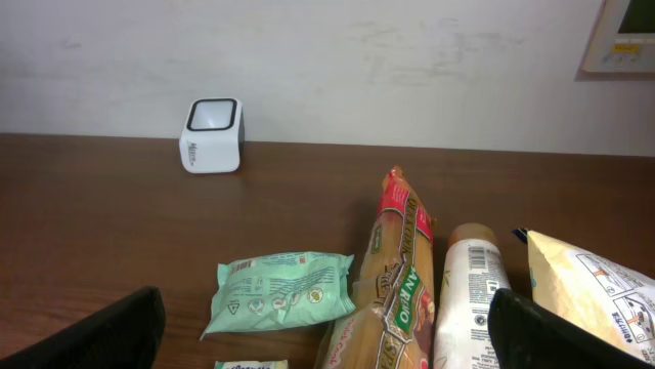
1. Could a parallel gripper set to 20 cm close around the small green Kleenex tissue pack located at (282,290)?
yes
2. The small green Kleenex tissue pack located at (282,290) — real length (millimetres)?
115 mm or so.
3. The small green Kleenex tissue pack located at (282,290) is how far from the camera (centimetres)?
I'd say 27.8 cm.
